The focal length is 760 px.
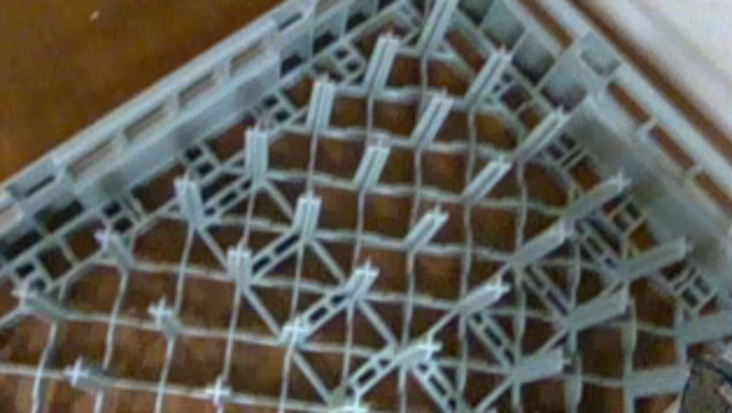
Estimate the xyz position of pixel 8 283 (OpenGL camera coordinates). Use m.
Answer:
(-0.233, -0.050, -0.485)

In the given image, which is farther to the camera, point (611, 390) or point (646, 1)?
point (646, 1)

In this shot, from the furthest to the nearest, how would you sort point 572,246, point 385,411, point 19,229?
point 572,246, point 385,411, point 19,229

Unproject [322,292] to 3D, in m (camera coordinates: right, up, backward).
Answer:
(-0.030, -0.057, -0.514)

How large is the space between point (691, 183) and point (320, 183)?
0.811 feet

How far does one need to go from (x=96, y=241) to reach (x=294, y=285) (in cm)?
13.6

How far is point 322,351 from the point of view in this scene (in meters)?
0.502

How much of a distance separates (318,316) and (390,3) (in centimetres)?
24.6

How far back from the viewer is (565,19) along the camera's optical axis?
0.509m

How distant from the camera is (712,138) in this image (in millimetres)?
604

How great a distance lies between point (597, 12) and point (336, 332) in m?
0.339

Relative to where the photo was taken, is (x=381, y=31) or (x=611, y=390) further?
(x=381, y=31)

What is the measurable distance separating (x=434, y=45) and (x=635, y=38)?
170mm

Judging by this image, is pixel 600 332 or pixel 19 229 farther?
pixel 600 332

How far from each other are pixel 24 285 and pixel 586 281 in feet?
1.226

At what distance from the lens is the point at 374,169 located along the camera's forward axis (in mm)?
508

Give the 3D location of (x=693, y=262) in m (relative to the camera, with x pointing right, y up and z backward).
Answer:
(0.229, -0.038, -0.551)

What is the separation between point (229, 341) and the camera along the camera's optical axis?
49.1 cm

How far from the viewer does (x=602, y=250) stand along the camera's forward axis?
0.549 metres

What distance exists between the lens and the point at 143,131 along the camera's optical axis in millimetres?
475

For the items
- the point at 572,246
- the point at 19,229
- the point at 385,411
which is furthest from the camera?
the point at 572,246

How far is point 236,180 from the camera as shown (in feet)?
1.737

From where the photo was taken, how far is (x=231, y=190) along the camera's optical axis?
1.716 feet
